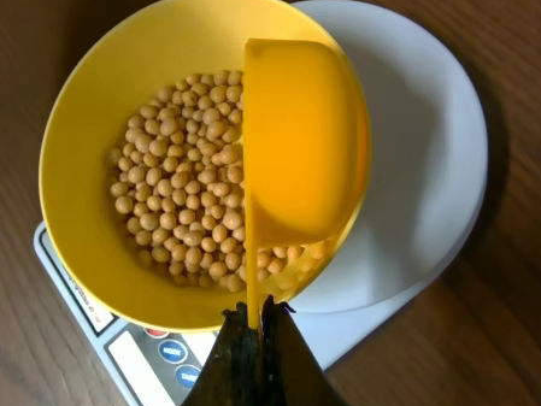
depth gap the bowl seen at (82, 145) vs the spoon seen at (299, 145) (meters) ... 0.05
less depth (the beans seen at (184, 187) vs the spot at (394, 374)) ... beans seen at (184, 187)
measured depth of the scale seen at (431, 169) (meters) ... 0.16
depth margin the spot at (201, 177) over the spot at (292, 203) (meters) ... 0.06
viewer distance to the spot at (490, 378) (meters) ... 0.18
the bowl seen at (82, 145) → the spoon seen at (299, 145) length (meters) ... 0.10
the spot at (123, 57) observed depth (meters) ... 0.15
